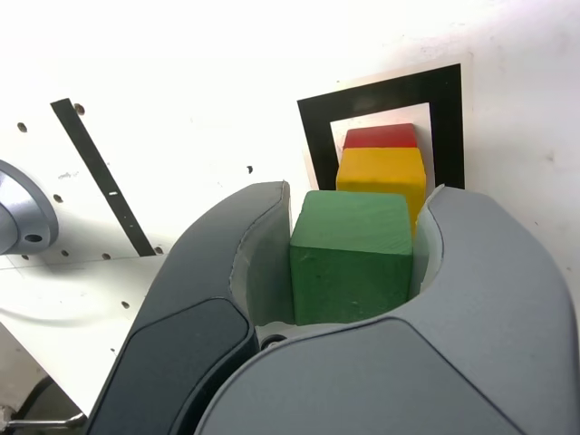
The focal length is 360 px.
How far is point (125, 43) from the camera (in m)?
0.234
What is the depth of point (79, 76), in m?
0.255
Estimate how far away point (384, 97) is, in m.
0.217
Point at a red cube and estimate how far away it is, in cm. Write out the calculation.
Location: (379, 137)
Endpoints: (345, 138), (416, 135)
Span in the image = sqrt((416 - 345)^2 + (138 - 135)^2) = 71 px
True span ≈ 4.1 cm
Depth = focal length * true span / span in the image = 360 * 4.1 / 71 = 20.8 cm
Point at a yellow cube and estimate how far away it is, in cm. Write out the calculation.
Location: (381, 175)
Endpoints: (338, 169), (424, 193)
Span in the image = sqrt((424 - 338)^2 + (193 - 169)^2) = 89 px
True span ≈ 4.2 cm
Depth = focal length * true span / span in the image = 360 * 4.2 / 89 = 17.0 cm
